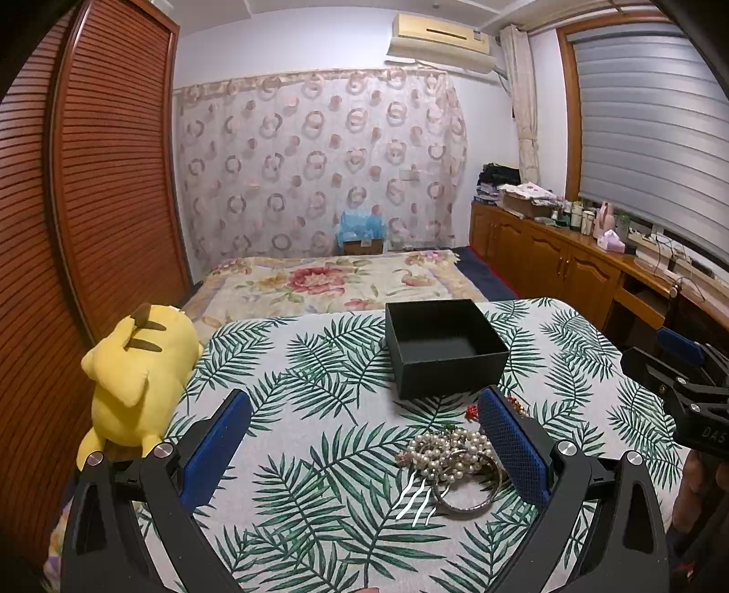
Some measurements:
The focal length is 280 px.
> which one is more distant the spot at pixel (281, 390) or the spot at pixel (526, 116)
Options: the spot at pixel (281, 390) | the spot at pixel (526, 116)
the spot at pixel (526, 116)
> How far from the camera would you say the spot at pixel (305, 462) is?
Options: 16 cm | 23 cm
23 cm
> what is the distance from camera to the spot at pixel (558, 272) minus the distance to the spot at pixel (412, 354)
Options: 355 cm | 98 cm | 52 cm | 187 cm
98 cm
> Please tell me the depth of the spot at pixel (574, 327) as seen from the camera.
Options: 62 cm | 41 cm
41 cm
> From where this photo was taken, how far away is the spot at pixel (237, 157)?
Options: 381 cm | 180 cm
180 cm
